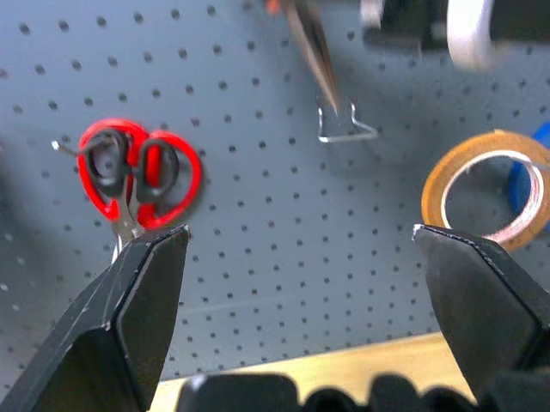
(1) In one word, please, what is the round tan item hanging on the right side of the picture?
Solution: Tape
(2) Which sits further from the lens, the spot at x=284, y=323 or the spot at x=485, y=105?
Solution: spot at x=284, y=323
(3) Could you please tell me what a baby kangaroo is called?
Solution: A joey
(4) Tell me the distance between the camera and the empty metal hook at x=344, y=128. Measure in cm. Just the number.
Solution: 27.5
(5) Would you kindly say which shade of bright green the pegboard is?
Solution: It's grey, not green.
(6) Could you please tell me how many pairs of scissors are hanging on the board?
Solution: There is one pair of scissors.
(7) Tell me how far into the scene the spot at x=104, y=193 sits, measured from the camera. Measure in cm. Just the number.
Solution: 25.9
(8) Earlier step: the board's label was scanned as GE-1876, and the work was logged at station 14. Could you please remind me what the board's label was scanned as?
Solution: The board's label was scanned as GE-1876.
